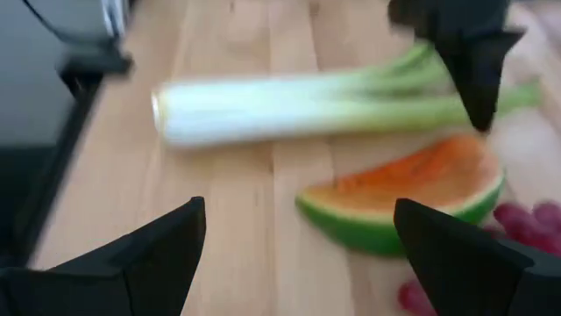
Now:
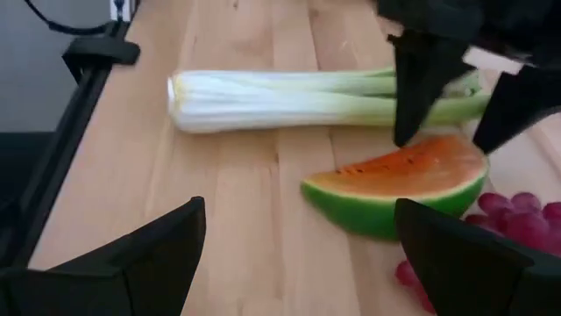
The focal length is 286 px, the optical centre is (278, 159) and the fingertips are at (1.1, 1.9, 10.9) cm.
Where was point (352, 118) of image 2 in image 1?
[354, 124]
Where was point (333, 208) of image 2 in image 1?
[329, 225]
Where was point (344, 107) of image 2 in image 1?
[343, 115]
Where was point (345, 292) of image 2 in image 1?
out of view
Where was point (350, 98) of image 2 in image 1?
[348, 105]
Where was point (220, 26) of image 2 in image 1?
[215, 29]
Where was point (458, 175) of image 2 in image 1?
[470, 183]
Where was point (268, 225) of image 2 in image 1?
[261, 244]
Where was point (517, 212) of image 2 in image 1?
[540, 227]
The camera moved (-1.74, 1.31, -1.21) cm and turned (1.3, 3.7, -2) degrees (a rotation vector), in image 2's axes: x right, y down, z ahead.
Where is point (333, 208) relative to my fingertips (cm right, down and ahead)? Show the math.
Match in image 1: (329, 225)
Lens distortion: small
Without the rotation = (329, 225) rotated by (-1.3, -3.7, 2) degrees = (308, 233)
Parallax in x = 308 - 333 = -25 px
Pixels from centre = 308 - 278 = 30 px
Depth = (focal length × move right - pixels from centre × move ahead) / parallax = (286 × (-1.74) - 30 × (-1.21)) / (-25) = (-497.64 - (-36.3)) / (-25) = -461.34 / (-25) = 18.5 cm
Right of the camera = (x - centre x) × depth / focal length = (333 - 278) × 18.5 / 286 = 3.6 cm
Down from the camera = (y - centre y) × depth / focal length = (208 - 159) × 18.5 / 286 = 3.2 cm
From the fingertips = (right, down, depth) - fingertips = (3.6, 3.2, 18.5) - (1.1, 1.9, 10.9) = (2.5, 1.3, 7.6) cm
Would the fingertips close on that exact spot? no
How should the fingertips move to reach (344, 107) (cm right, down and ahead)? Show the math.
Match in image 1: (343, 115)
Lens distortion: small
Without the rotation = (343, 115) rotated by (-1.3, -3.7, 2) degrees = (325, 124)
Parallax in x = 325 - 344 = -19 px
Pixels from centre = 325 - 278 = 47 px
Depth = (focal length × move right - pixels from centre × move ahead) / parallax = (286 × (-1.74) - 47 × (-1.21)) / (-19) = (-497.64 - (-56.87)) / (-19) = -440.77 / (-19) = 23.2 cm
Right of the camera = (x - centre x) × depth / focal length = (344 - 278) × 23.2 / 286 = 5.4 cm
Down from the camera = (y - centre y) × depth / focal length = (107 - 159) × 23.2 / 286 = -4.2 cm
From the fingertips = (right, down, depth) - fingertips = (5.4, -4.2, 23.2) - (1.1, 1.9, 10.9) = (4.3, -6.1, 12.3) cm
Would the fingertips close on that exact spot? no
